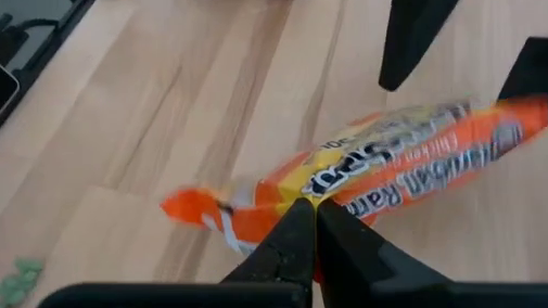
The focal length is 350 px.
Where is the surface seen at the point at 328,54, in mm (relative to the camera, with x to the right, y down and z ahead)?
(44, -81, 284)

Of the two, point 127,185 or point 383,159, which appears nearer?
point 383,159

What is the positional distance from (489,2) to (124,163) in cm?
33.2

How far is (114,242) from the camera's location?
0.22 metres

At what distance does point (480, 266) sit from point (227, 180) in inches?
6.29

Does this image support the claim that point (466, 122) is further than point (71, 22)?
No

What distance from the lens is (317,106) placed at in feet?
0.85

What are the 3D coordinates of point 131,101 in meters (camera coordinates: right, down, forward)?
(-0.110, -0.041, 0.270)

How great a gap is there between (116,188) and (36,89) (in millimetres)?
124

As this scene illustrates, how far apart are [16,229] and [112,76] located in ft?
0.43

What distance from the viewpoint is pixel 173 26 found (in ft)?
1.01

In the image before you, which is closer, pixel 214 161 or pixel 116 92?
pixel 214 161

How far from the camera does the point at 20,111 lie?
0.27m

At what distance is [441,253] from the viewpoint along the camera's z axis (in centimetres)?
20.4

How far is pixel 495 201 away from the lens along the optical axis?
0.22 m

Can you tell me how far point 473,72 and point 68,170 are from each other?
30.7 centimetres

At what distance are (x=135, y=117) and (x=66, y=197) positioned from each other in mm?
72

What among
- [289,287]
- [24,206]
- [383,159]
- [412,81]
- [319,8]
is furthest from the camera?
[319,8]

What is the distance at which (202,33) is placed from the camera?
0.30m

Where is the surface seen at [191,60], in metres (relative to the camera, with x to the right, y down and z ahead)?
(-0.068, -0.077, 0.288)

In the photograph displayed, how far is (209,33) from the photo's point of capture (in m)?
0.30

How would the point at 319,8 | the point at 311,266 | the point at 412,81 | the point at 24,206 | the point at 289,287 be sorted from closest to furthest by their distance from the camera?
the point at 289,287 < the point at 311,266 < the point at 24,206 < the point at 412,81 < the point at 319,8

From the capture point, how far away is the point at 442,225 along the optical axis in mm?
212
